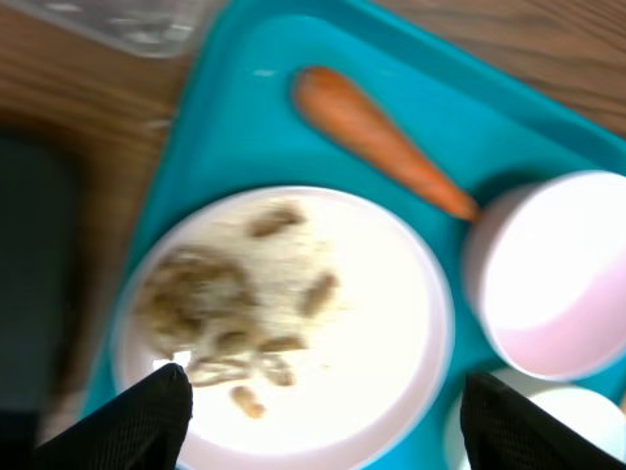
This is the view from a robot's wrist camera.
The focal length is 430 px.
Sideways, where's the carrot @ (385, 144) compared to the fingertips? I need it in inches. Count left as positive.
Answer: -1.2
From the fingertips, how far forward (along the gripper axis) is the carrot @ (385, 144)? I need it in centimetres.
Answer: 14.2
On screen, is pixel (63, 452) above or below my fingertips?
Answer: Below.
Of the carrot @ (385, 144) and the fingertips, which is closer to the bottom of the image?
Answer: The fingertips.
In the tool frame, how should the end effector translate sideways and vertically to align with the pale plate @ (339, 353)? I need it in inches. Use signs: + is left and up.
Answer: (-0.3, -4.1)
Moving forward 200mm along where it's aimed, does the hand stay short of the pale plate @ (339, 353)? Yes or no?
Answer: No.
